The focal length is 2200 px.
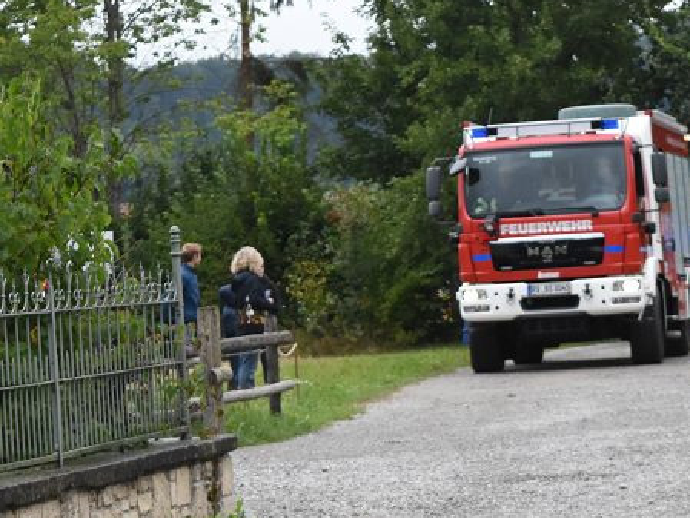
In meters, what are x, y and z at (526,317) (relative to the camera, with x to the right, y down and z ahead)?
(2.33, 0.75, 28.39)

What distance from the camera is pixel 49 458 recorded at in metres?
11.2

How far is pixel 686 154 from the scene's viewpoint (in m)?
36.8

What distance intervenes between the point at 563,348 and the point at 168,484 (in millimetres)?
28028

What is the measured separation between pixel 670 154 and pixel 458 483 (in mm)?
18940

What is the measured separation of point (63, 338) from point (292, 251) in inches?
1086

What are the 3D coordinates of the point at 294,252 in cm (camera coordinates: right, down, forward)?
(-90, -11, 3909)

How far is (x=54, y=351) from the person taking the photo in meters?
11.3

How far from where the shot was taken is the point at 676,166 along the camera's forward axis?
3393 cm

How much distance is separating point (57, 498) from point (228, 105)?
4059 cm

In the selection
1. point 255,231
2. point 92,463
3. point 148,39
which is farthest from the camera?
point 148,39

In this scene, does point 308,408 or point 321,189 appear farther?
point 321,189

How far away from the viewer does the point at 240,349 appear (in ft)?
65.5

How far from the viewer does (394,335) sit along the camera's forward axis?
3895cm

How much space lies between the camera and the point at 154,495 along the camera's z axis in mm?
12115

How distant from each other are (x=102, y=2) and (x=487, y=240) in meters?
21.6

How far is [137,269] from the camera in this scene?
12.5 metres

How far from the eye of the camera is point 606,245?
28.1 metres

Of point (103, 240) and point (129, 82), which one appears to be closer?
point (103, 240)

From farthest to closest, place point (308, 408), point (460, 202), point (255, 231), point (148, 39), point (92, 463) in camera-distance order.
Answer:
point (148, 39)
point (255, 231)
point (460, 202)
point (308, 408)
point (92, 463)

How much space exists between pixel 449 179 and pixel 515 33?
53.8 ft

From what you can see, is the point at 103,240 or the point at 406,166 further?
the point at 406,166

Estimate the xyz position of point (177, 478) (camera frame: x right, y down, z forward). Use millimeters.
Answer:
(-944, 1239, 12421)
